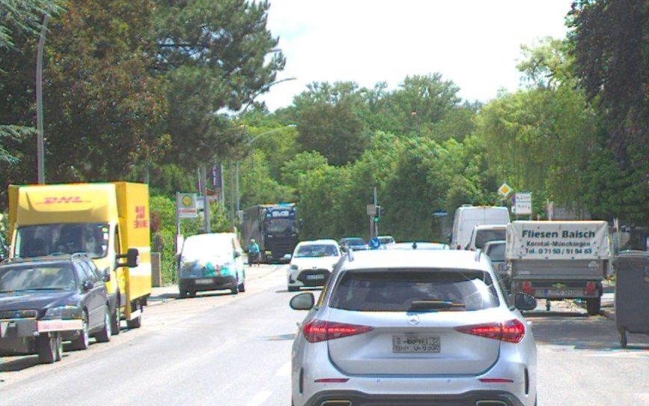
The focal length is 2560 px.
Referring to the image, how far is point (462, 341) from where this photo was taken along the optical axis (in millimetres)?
17786

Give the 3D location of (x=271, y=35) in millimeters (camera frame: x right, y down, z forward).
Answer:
(-1526, -4797, 74500)

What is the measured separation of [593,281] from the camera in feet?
160

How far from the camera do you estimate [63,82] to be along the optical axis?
203 feet

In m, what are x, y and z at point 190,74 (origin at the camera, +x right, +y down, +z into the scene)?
(-3.44, -3.28, 66.47)

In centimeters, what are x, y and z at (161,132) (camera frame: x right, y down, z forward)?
(-413, -175, 6542)

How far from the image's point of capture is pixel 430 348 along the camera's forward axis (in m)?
17.8

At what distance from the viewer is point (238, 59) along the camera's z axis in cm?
7401

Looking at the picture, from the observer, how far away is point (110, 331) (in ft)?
129

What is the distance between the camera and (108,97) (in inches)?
2562

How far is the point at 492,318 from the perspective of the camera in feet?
57.9

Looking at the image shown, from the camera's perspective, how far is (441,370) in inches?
693

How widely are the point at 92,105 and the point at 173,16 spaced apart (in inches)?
186

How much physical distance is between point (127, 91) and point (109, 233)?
1854 centimetres
